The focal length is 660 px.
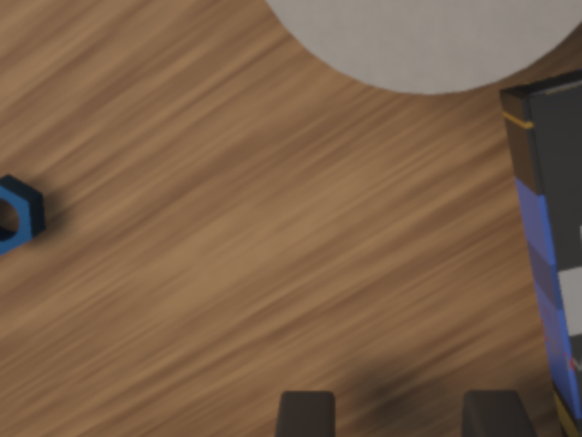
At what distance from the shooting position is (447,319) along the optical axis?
135mm

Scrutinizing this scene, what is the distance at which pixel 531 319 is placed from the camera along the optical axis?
0.134m

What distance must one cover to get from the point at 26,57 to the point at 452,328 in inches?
3.89

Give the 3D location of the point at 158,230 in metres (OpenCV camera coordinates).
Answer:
(-0.027, 0.002, 0.134)

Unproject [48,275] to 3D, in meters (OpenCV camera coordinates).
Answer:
(-0.050, 0.012, 0.138)

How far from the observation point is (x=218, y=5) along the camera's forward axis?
0.396ft

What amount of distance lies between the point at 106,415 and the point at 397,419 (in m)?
0.064

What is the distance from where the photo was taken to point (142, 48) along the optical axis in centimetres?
12.4

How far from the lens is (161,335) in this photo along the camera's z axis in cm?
14.1

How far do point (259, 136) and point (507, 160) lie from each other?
4.8 centimetres

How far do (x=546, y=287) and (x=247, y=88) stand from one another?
0.221 ft

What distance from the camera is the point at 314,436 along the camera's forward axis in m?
0.110

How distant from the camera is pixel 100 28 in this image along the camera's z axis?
0.405ft

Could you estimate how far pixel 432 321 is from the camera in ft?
0.444

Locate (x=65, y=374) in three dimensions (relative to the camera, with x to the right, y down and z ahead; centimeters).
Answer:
(-4.9, 3.4, 14.5)

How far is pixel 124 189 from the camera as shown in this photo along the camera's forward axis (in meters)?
0.132
